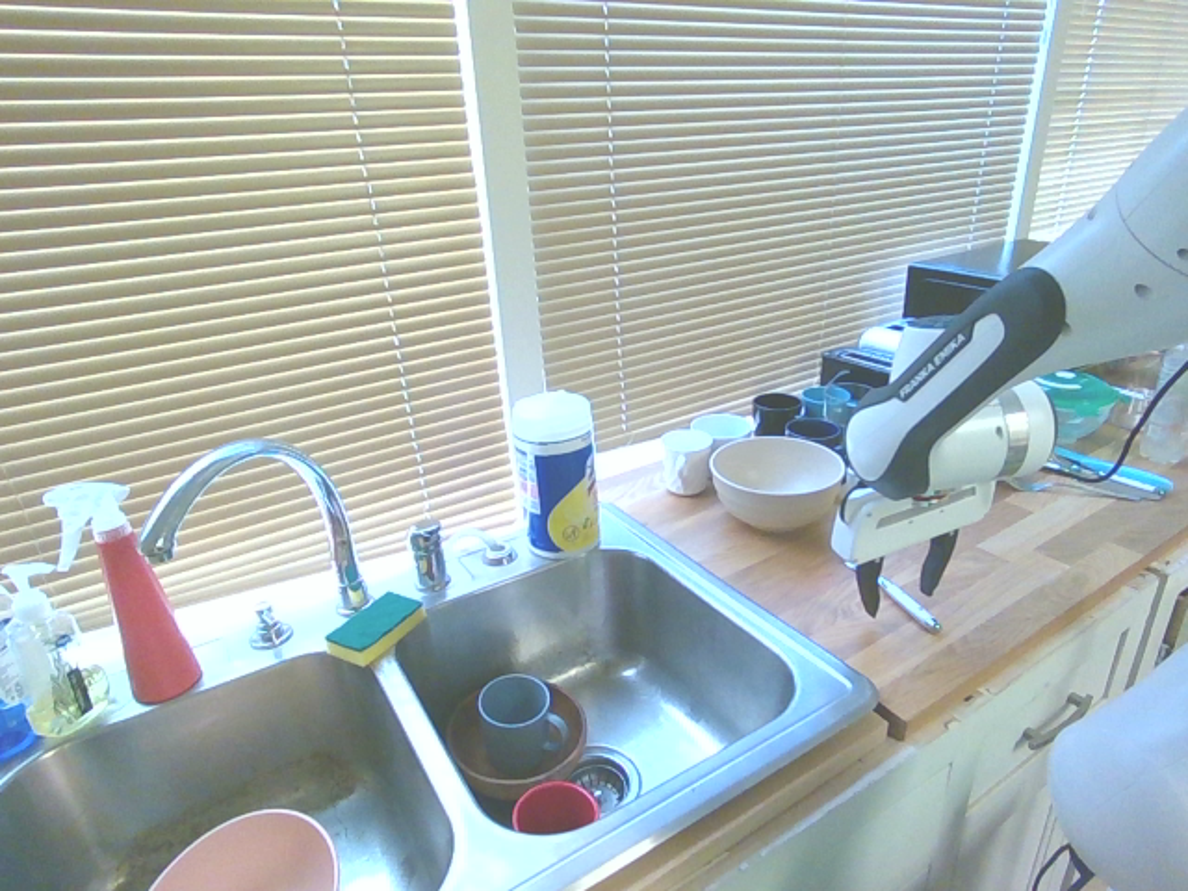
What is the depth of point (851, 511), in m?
0.761
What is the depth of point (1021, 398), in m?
0.628
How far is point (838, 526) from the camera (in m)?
0.779
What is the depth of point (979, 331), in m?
0.519
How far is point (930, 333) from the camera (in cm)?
68.6
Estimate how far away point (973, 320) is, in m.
0.522
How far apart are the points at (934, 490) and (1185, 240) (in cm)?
27.9
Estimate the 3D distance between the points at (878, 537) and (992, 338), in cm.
32.0
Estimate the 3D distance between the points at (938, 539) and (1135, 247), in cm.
46.9
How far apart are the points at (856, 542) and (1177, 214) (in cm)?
43.0
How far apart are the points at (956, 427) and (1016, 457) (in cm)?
10.1
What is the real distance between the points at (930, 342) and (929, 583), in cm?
33.1
